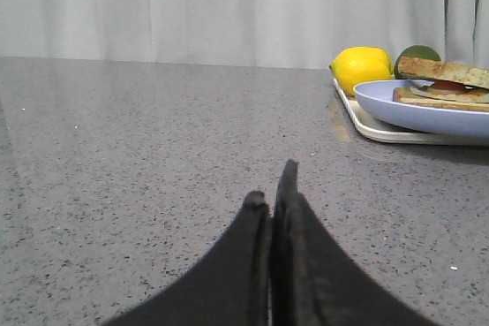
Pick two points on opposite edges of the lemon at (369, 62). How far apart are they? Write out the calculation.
Real size ≈ 8.5 cm
Edges: (336, 79), (388, 54)
Size in the image = √((388 - 336)² + (79 - 54)²) = 58 px
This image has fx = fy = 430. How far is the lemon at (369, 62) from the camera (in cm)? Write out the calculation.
Depth = focal length · real size / size in the image = 430 · 8.5 / 58 = 63.0 cm
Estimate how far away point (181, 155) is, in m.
0.41
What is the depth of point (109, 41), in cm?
75.7
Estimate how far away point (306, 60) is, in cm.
78.2
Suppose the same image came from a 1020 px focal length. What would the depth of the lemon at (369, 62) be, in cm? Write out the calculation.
Depth = focal length · real size / size in the image = 1020 · 8.5 / 58 = 149.5 cm
